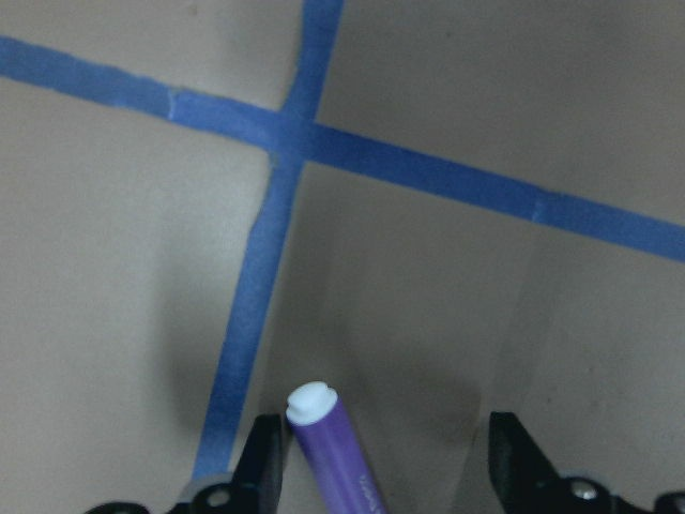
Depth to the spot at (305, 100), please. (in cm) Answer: That's 13 cm.
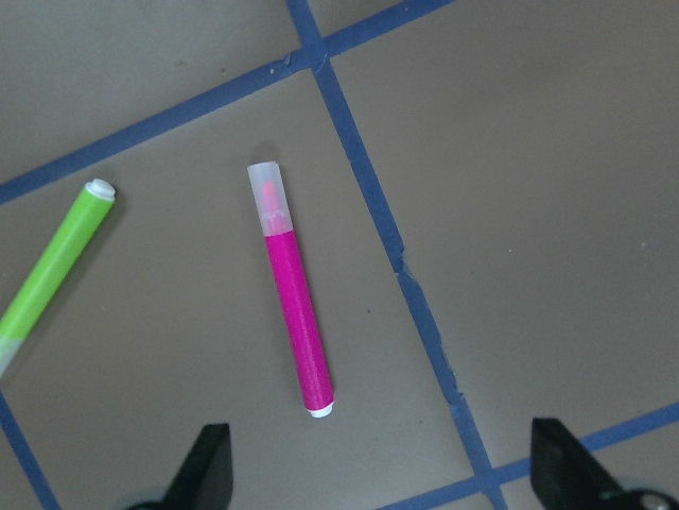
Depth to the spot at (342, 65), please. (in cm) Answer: That's 24 cm.
